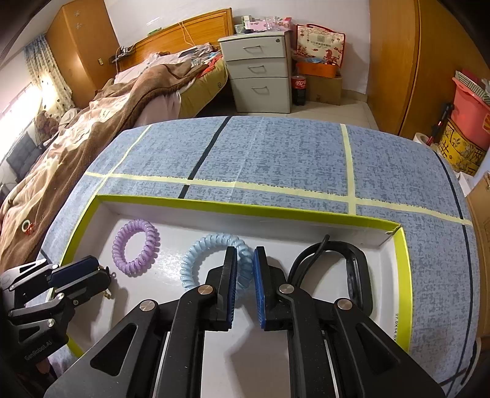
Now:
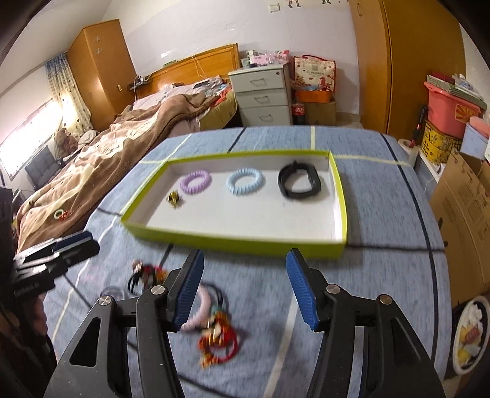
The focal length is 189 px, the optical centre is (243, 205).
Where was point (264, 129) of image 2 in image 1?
[261, 121]
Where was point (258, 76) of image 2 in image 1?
[253, 43]
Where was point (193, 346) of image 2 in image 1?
out of view
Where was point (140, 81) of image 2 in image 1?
[122, 53]
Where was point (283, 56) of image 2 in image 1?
[284, 23]
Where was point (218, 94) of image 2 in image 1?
[206, 63]
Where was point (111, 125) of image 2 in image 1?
[90, 103]
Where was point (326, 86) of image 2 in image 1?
[332, 60]
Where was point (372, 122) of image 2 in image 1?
[385, 106]
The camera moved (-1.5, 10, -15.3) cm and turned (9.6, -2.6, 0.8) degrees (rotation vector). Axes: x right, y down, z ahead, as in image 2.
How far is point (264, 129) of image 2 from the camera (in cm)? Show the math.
In image 1: (261, 121)
Lens distortion: too large to triangulate
Estimated depth ≈ 39.0 cm
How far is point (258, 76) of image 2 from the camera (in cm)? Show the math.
In image 1: (253, 43)
Lens distortion: too large to triangulate
Estimated depth ≈ 106.9 cm
